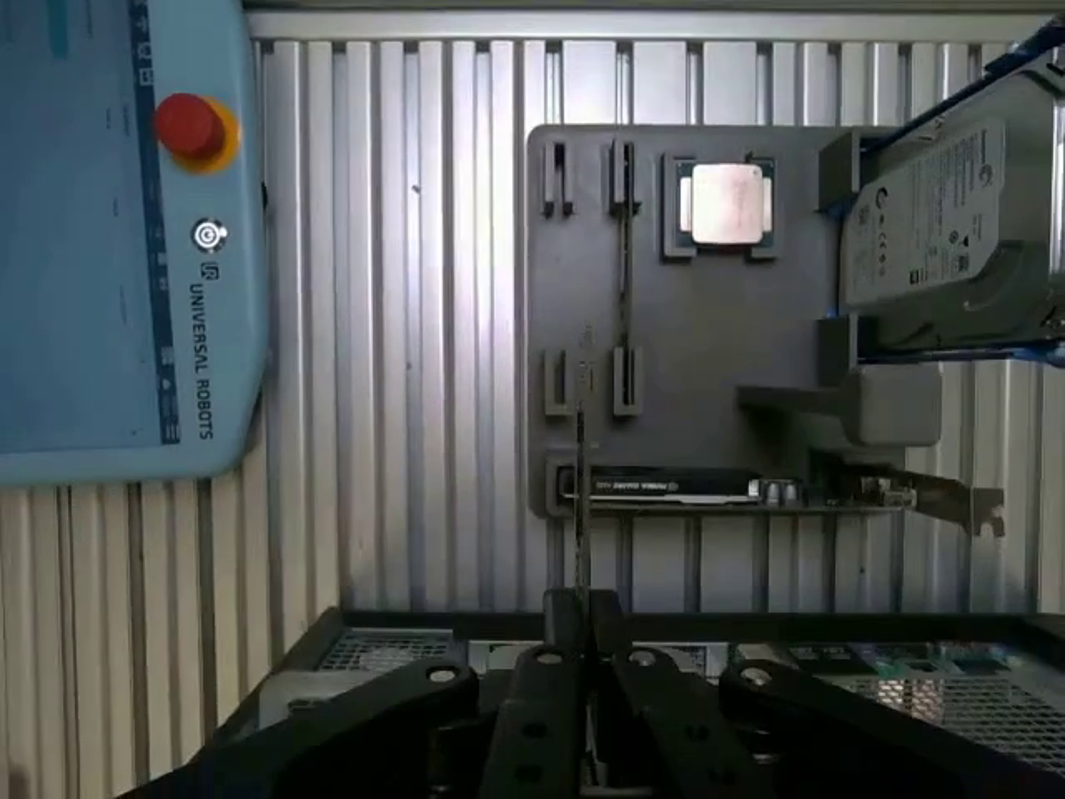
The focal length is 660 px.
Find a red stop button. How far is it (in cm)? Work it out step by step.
Pixel: (190, 129)
Endpoints: (190, 94), (190, 158)
Span in the image = 158 - 94 = 64 px
Actual span ≈ 3.0 cm
Distance = focal length * actual span / span in the image = 660 * 3.0 / 64 = 30.9 cm
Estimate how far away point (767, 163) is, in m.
0.350
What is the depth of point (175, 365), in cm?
33.2
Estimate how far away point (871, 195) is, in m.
0.324
